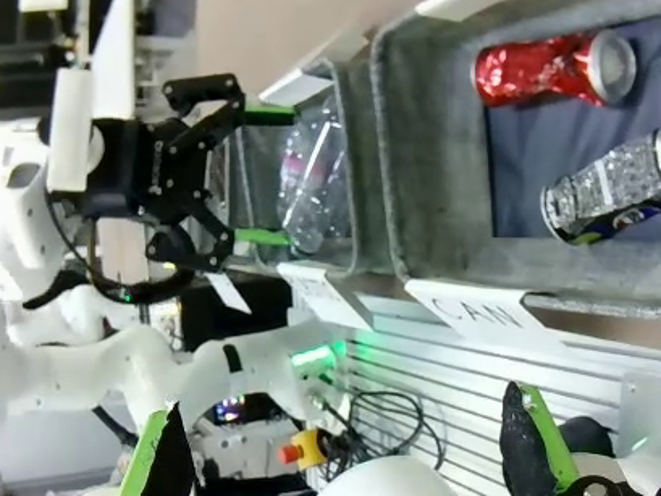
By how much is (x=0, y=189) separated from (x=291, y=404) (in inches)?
31.56

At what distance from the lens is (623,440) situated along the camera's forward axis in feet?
1.740

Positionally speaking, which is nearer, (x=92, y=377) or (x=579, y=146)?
(x=579, y=146)

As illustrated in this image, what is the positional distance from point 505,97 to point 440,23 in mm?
81

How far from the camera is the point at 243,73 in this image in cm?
102.5

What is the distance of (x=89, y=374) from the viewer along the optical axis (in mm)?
872

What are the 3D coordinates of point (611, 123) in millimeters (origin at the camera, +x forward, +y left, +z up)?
(393, -206, 93)

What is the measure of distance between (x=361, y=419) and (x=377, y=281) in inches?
16.73

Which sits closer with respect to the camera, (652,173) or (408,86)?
(652,173)

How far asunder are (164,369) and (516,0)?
80.5cm

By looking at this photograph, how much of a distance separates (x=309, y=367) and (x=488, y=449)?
0.418 meters

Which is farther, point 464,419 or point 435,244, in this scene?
point 464,419

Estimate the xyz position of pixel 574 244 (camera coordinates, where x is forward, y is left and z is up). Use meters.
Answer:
(0.429, -0.188, 0.004)

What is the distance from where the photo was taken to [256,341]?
1.094 meters

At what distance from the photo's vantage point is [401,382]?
0.911 metres

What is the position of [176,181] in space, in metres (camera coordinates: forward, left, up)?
(0.435, 0.116, 0.051)

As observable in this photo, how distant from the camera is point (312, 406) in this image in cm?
109.7

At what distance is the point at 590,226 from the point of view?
0.396 meters

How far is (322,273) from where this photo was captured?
0.630 meters

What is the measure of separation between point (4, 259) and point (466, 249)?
40.2 cm

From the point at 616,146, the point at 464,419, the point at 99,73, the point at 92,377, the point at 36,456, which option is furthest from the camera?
the point at 36,456

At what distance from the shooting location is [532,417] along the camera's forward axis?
0.124 meters

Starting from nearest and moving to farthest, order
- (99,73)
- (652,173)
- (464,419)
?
(652,173), (464,419), (99,73)
